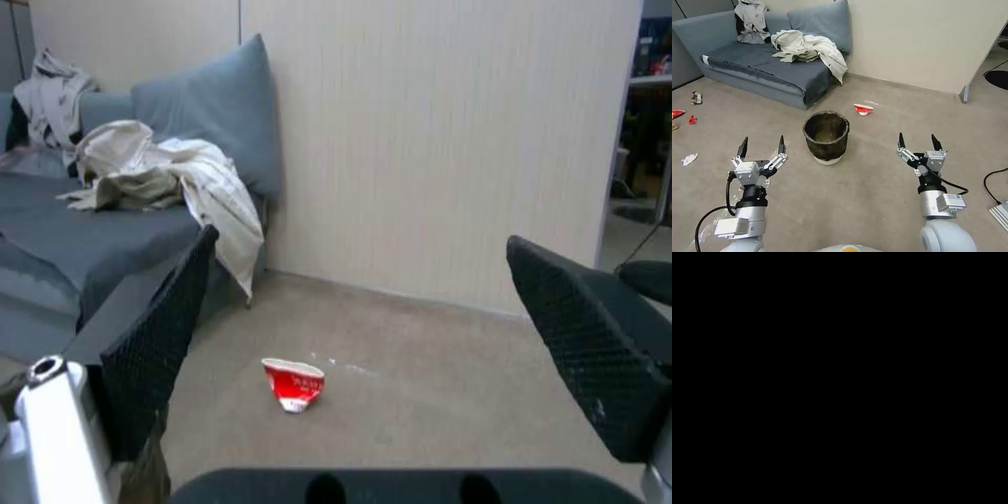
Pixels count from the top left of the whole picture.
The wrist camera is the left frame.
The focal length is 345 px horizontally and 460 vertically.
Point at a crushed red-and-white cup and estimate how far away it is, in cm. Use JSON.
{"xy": [295, 385], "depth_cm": 82.3}
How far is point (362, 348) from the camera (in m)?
1.021
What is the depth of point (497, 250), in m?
1.156
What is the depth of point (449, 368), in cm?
93.9
